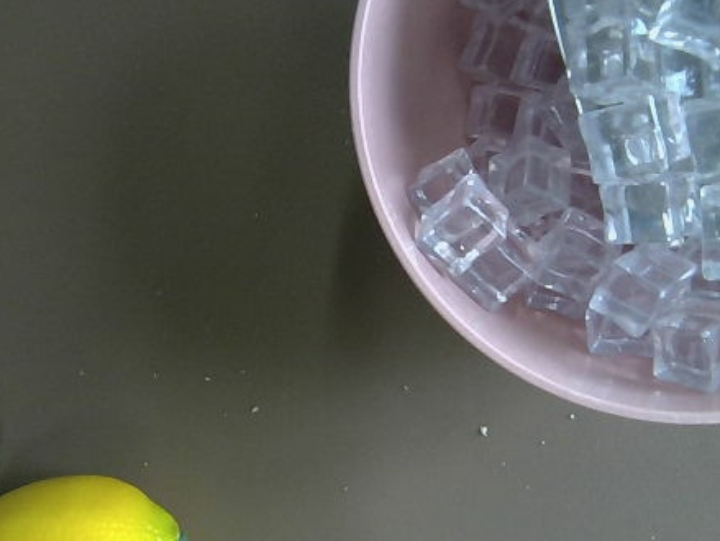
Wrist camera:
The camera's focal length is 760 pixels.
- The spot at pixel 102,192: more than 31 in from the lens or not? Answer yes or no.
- No
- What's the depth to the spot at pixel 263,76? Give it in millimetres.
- It's about 325 mm away.
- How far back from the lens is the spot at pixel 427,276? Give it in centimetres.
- Around 23.0 cm.
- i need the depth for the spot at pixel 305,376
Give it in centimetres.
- 32.6 cm or so.
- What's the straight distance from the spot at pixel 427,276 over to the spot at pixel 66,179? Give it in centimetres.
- ~18.4 cm
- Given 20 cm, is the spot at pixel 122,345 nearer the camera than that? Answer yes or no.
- No
